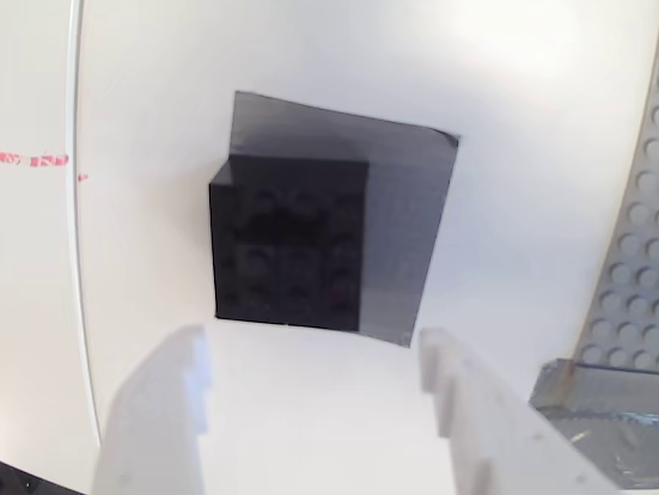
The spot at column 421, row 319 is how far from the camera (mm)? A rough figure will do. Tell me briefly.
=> 161 mm from the camera.
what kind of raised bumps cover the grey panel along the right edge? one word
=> studs
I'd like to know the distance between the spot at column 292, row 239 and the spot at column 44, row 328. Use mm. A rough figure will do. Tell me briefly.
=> Roughly 94 mm.
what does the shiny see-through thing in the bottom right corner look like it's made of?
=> it looks like it's made of clear plastic.
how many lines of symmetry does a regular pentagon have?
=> a regular pentagon has five lines of symmetry.
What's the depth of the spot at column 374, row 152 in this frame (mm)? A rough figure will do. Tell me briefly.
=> I'd say 146 mm.
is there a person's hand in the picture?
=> no, there's no hand in view
